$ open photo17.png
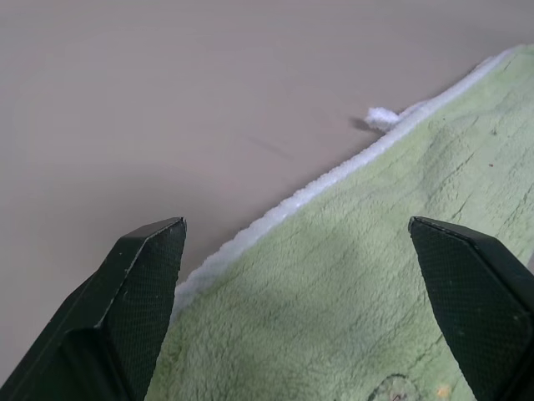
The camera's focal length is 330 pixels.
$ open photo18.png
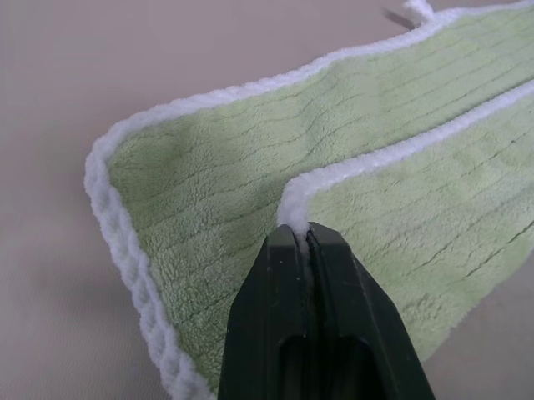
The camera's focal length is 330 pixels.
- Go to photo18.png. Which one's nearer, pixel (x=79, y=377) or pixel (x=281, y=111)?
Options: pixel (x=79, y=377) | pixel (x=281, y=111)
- pixel (x=79, y=377)
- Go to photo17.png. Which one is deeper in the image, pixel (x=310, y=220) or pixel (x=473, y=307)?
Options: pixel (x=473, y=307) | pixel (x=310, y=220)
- pixel (x=310, y=220)
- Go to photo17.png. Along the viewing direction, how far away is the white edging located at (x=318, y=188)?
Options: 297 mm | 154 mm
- 154 mm
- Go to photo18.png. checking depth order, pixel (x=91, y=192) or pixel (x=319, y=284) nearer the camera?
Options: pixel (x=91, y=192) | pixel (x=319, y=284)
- pixel (x=319, y=284)
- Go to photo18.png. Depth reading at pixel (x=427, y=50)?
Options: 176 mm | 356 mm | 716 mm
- 176 mm
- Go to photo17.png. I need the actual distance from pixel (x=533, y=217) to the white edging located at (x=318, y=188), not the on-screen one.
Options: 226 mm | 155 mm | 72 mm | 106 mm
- 106 mm
